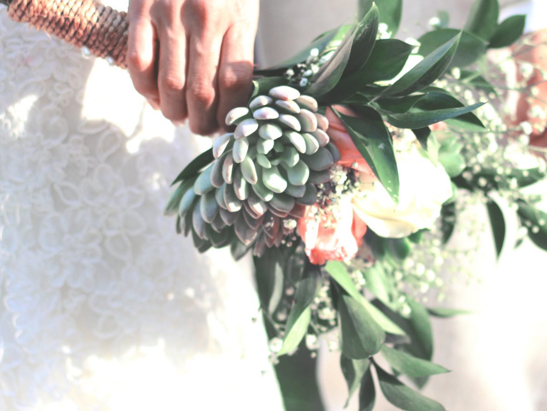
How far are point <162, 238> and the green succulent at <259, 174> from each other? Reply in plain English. Just about 14.4 cm.
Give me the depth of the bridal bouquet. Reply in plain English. Roughly 84.0 cm.
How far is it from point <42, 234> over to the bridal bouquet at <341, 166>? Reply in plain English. It's about 22.7 cm.
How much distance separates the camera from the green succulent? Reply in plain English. About 80.6 cm.
